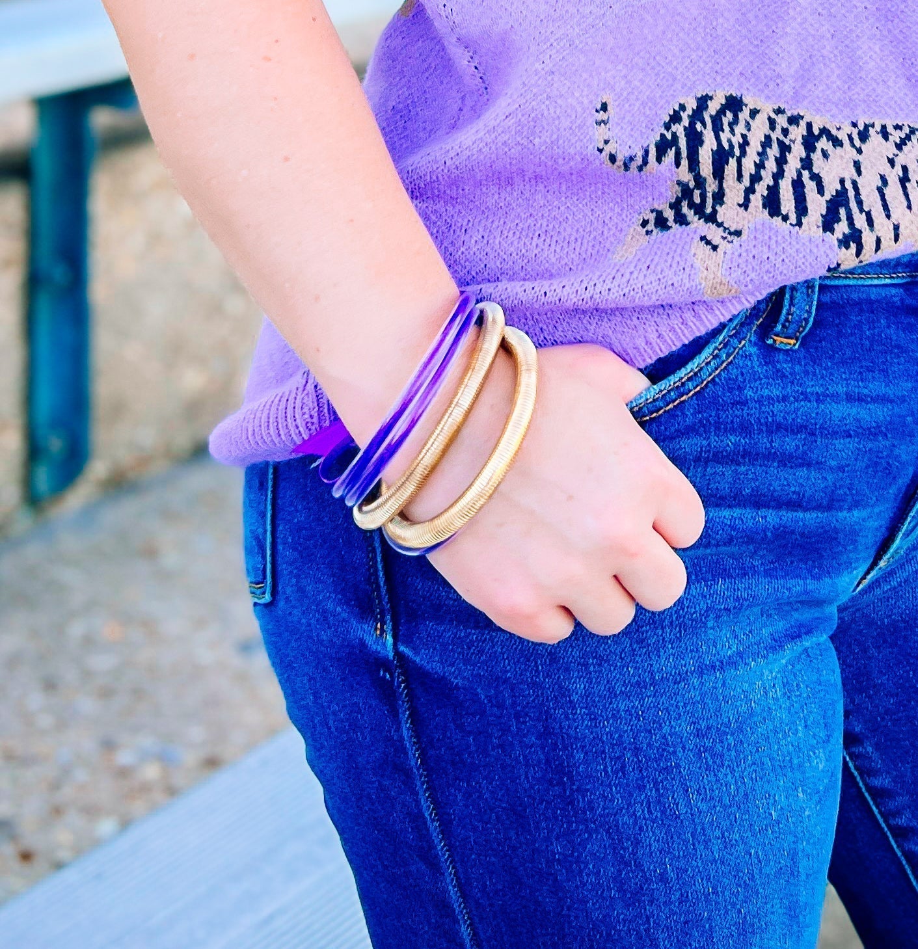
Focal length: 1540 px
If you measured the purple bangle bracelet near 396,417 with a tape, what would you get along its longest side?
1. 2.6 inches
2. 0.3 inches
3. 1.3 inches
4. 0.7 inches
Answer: 1.
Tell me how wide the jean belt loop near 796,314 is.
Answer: 0.4 inches
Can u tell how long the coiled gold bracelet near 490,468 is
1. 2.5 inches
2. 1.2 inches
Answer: 1.
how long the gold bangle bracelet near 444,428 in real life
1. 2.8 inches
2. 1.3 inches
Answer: 1.
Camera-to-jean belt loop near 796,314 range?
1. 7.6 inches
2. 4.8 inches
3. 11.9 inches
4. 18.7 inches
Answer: 4.
